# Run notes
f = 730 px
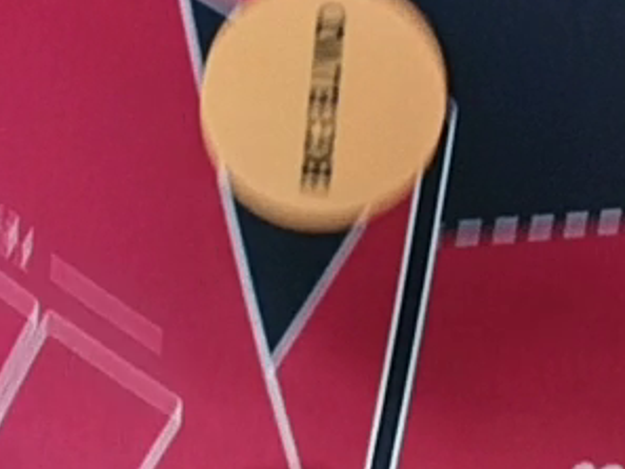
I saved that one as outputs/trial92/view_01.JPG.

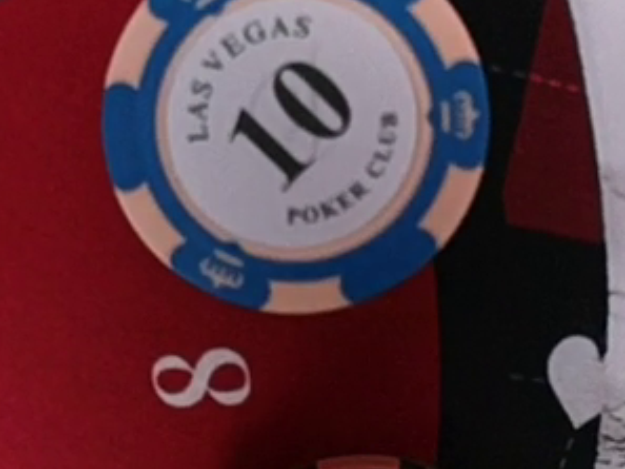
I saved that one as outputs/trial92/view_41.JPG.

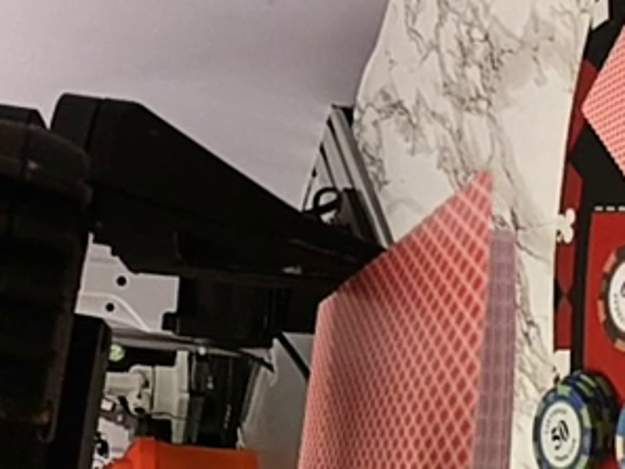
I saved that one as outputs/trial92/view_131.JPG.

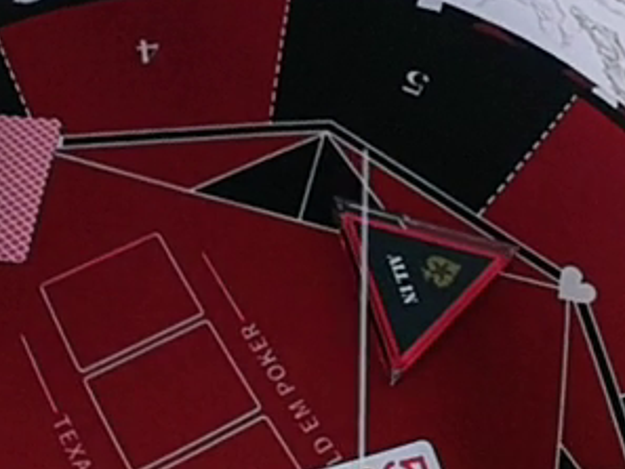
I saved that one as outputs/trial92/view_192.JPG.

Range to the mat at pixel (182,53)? around 296 millimeters
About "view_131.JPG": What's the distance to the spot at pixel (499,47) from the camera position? around 379 millimeters
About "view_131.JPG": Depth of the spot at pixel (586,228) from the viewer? around 286 millimeters
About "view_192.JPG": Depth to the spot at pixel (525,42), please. around 325 millimeters
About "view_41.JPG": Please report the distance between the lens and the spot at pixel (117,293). around 97 millimeters
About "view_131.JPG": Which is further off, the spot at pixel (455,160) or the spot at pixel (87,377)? the spot at pixel (455,160)
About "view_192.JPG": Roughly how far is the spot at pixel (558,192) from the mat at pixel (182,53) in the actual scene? around 166 millimeters
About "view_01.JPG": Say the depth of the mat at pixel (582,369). around 146 millimeters
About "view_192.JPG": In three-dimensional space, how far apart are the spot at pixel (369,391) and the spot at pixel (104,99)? around 153 millimeters
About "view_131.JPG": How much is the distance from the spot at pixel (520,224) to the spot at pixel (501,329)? around 244 millimeters
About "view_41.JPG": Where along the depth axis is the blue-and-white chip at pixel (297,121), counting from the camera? around 72 millimeters
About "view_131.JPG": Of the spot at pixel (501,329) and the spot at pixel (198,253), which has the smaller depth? the spot at pixel (501,329)
